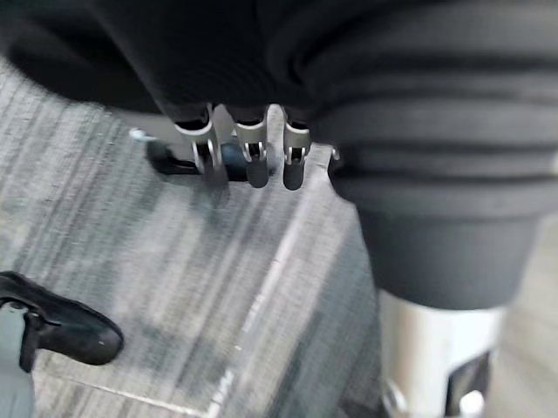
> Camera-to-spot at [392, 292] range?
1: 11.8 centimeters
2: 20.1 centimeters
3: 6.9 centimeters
3
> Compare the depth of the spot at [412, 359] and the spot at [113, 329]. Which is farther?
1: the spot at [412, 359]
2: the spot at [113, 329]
2
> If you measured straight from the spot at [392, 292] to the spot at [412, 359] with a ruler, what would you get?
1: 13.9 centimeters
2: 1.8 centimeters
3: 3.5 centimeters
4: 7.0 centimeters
2
